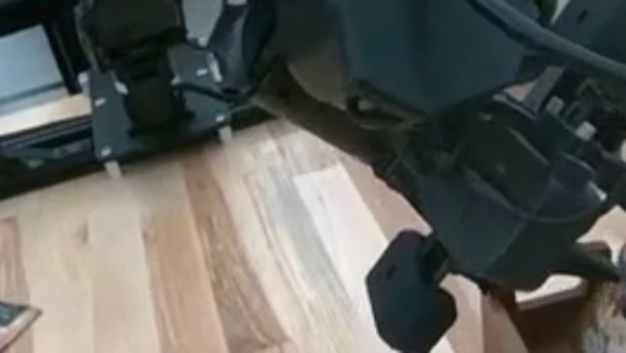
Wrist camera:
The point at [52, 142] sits 742 millimetres from the camera.
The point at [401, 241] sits 376 millimetres from the camera.
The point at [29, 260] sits 613 millimetres from the camera.
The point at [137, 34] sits 654 millimetres from the camera.
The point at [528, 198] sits 262 millimetres from the camera.
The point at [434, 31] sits 228 millimetres from the camera.
